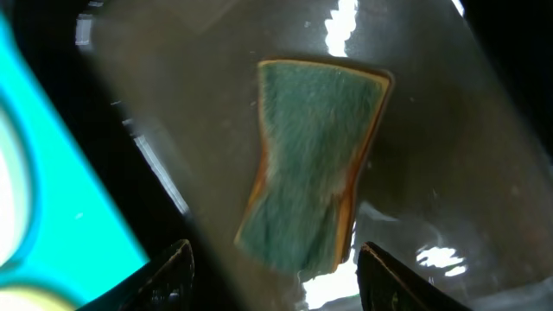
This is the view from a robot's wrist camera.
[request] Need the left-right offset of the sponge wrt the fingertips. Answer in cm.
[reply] 1.9 cm right.
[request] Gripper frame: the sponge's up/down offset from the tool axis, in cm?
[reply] 0.5 cm up.
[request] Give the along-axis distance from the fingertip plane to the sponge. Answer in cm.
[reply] About 3.5 cm.
